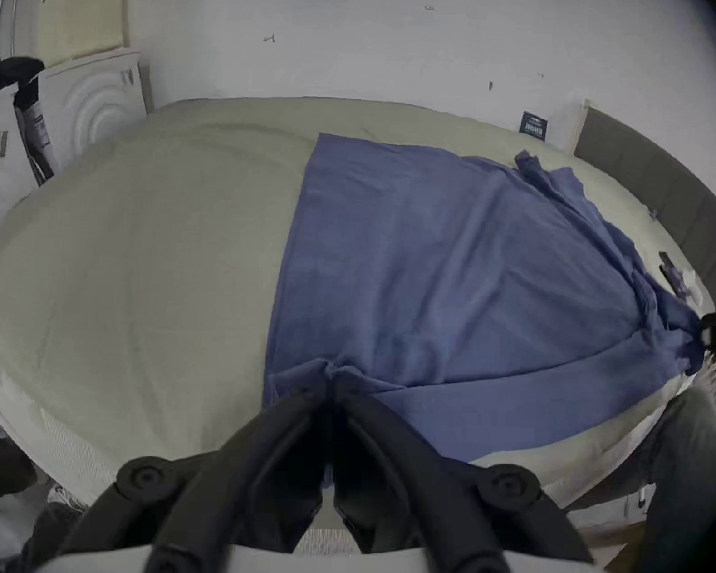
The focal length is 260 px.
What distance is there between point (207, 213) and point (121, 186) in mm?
206

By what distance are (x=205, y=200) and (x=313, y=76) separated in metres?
0.946

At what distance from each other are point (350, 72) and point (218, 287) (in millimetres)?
1070

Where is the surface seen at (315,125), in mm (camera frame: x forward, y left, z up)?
(441, 79, 319)

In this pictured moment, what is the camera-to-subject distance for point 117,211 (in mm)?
213

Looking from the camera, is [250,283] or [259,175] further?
[259,175]

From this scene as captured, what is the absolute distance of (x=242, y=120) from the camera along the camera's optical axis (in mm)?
447

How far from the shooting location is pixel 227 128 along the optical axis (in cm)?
39.5

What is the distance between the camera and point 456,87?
0.847m

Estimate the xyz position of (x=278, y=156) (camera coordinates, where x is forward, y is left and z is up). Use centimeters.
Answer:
(32.1, 11.0, 18.4)

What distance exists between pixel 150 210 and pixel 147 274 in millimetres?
109

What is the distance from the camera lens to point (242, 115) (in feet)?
1.606

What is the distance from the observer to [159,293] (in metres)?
0.162

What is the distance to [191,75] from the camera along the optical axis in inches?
27.85

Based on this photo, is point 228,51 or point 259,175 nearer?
point 259,175

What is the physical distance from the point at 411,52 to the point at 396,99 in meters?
0.225

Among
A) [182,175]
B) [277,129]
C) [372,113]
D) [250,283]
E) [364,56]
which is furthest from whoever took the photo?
[364,56]

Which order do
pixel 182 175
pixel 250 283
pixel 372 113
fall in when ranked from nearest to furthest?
pixel 250 283 < pixel 182 175 < pixel 372 113

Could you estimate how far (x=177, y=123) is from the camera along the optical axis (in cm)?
46.1

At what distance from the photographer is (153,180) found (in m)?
0.263

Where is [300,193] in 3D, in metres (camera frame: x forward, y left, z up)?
(0.260, 0.061, 0.100)

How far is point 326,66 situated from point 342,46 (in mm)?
110

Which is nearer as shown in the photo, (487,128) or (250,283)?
(250,283)
